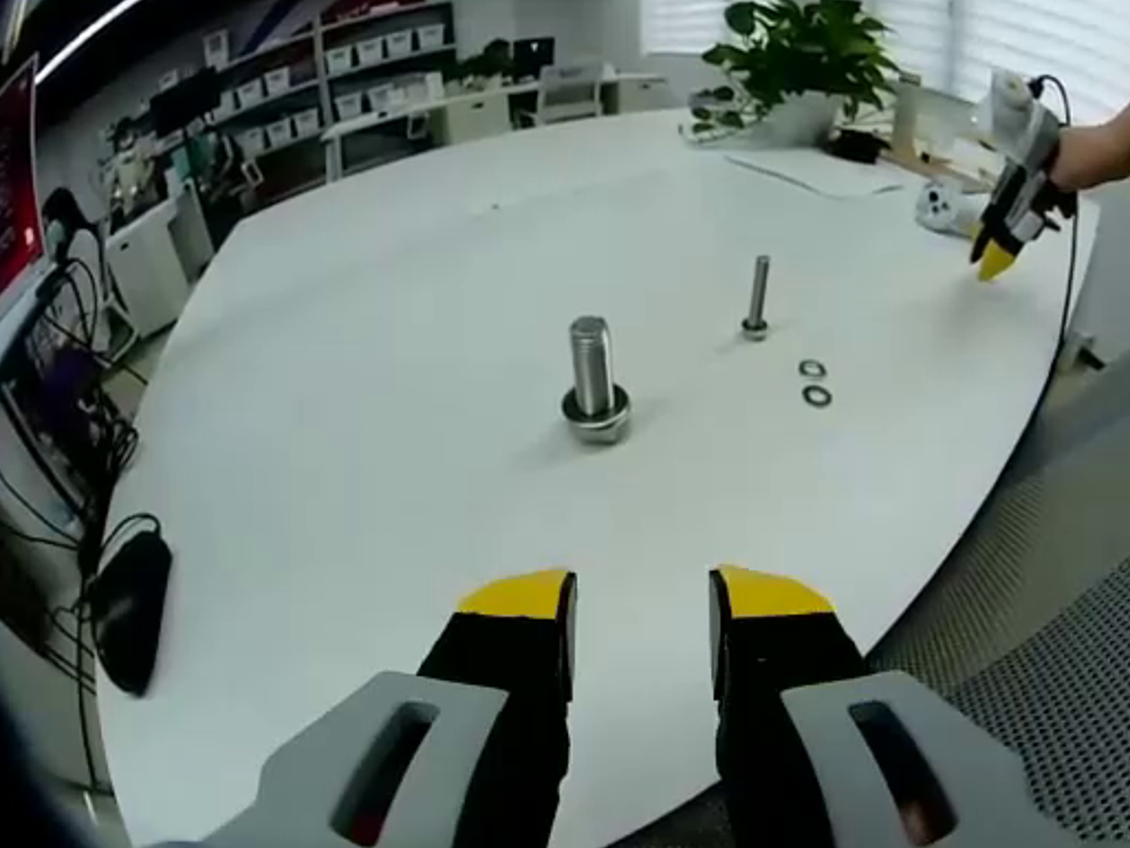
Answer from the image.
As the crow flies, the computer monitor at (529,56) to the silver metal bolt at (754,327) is 3.952 meters.
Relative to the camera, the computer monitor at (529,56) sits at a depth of 3.191 meters.
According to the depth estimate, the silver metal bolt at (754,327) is 0.329 meters from the camera.
